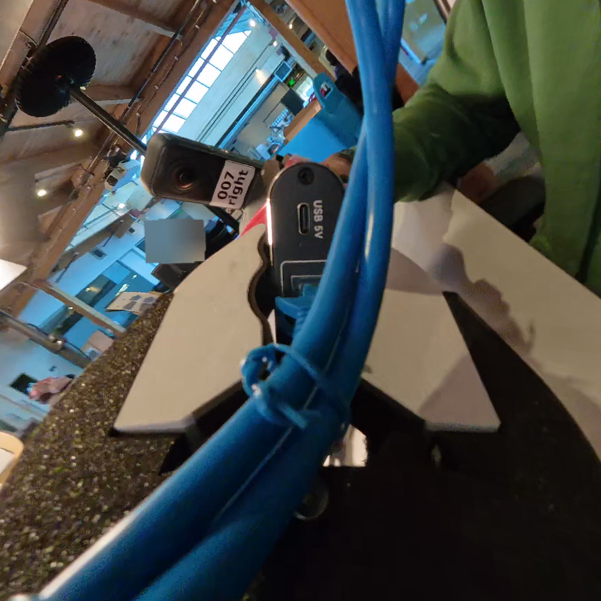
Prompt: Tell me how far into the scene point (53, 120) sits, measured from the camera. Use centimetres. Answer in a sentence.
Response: I'd estimate 455 cm.

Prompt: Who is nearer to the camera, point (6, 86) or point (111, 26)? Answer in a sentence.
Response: Point (6, 86) sits closer.

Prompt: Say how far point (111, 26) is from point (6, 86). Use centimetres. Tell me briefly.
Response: About 172 cm apart.

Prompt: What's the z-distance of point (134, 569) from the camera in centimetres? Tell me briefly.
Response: Approximately 5 cm.

